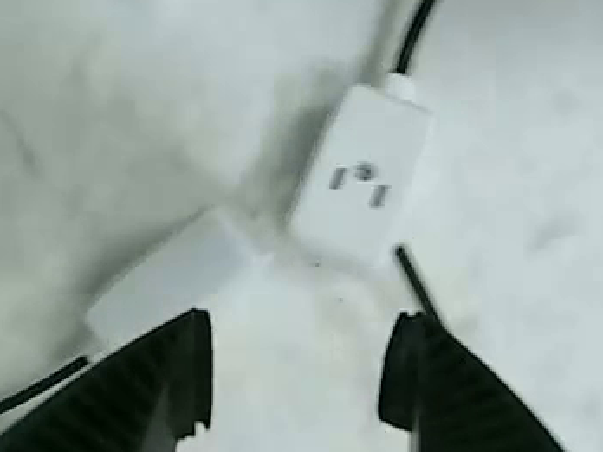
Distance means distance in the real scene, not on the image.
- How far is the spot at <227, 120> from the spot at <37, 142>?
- The distance from the spot at <227, 120> to the spot at <37, 142> is 6.0cm.
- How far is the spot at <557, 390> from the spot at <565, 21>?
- The distance from the spot at <557, 390> to the spot at <565, 21> is 11.2cm.
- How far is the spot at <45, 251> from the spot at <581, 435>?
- The distance from the spot at <45, 251> to the spot at <581, 435> is 16.5cm.
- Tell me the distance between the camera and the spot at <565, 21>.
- The range from the camera to the spot at <565, 21> is 25.1cm.
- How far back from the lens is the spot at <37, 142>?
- The spot at <37, 142> sits 24.0cm from the camera.
